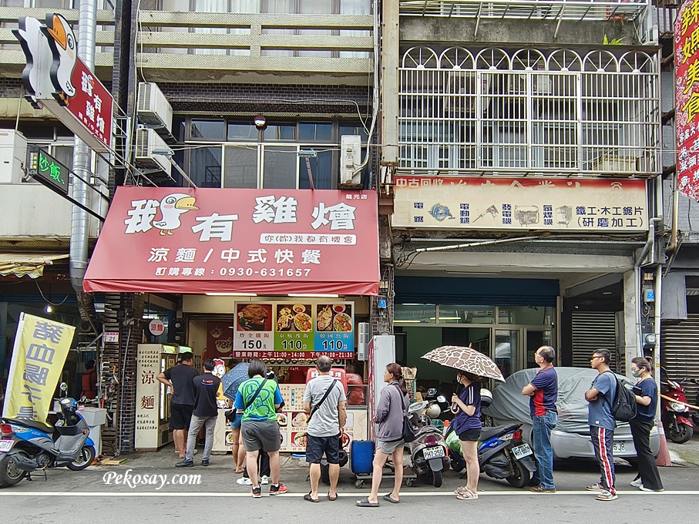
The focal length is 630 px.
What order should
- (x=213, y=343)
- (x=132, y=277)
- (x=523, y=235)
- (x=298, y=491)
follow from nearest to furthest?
(x=298, y=491) < (x=132, y=277) < (x=523, y=235) < (x=213, y=343)

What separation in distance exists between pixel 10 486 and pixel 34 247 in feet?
15.9

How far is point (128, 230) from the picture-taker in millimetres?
10721

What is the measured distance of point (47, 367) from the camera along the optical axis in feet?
30.4

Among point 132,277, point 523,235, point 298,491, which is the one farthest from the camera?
point 523,235

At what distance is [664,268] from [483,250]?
3312 mm

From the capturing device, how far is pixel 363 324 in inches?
457

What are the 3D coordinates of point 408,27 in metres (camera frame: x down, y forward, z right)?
(-4.44, 11.95, 1.12)

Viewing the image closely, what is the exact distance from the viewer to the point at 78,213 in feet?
35.8

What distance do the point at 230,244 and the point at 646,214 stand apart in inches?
292

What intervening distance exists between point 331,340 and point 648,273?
6106mm

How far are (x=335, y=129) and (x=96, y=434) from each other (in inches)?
279

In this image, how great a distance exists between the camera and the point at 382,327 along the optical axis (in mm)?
11441

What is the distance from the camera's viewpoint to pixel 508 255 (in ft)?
39.1

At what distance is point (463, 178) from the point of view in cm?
1146

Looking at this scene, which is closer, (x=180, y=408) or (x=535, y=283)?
(x=180, y=408)

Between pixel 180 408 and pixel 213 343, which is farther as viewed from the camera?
pixel 213 343

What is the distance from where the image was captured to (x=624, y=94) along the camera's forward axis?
39.2ft

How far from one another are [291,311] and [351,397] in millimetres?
2343

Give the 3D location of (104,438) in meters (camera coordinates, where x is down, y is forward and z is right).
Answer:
(3.08, 10.98, -4.27)

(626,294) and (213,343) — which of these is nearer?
(626,294)

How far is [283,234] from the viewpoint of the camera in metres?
10.7

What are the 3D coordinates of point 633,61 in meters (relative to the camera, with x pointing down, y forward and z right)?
(-3.83, 12.07, 5.41)
